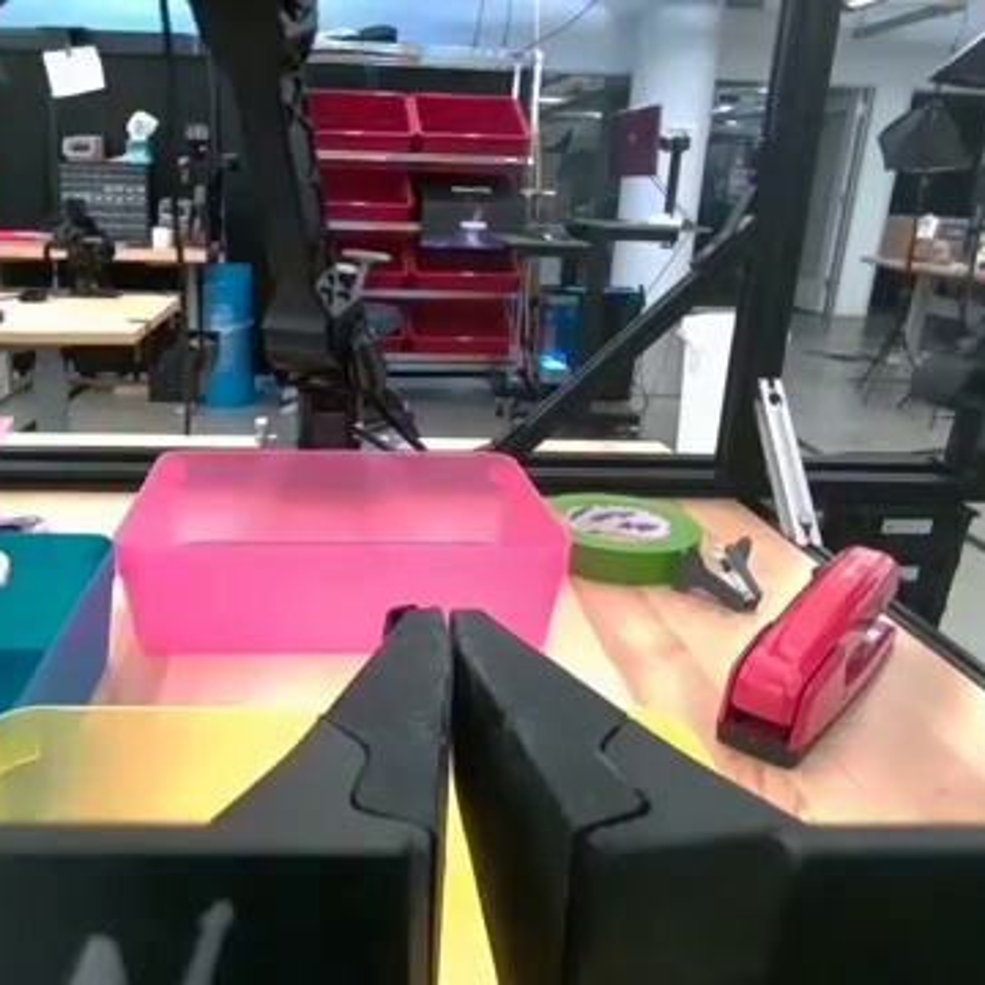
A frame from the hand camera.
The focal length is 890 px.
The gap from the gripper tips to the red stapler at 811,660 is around 36.8 centimetres.
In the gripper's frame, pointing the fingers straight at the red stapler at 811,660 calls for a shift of 19.6 centimetres right and 15.7 centimetres down.
